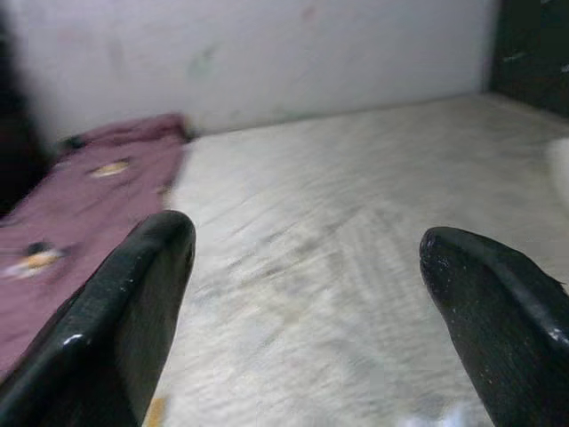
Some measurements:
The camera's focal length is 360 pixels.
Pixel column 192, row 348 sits 568 mm from the camera.
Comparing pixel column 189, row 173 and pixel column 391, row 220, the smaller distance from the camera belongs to pixel column 391, row 220.
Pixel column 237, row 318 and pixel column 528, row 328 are 578 mm apart.
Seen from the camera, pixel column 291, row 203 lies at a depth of 901 mm.
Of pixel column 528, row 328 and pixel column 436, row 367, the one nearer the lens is pixel column 528, row 328.
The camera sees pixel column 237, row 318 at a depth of 605 mm.
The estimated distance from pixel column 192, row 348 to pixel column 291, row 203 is 440 mm.
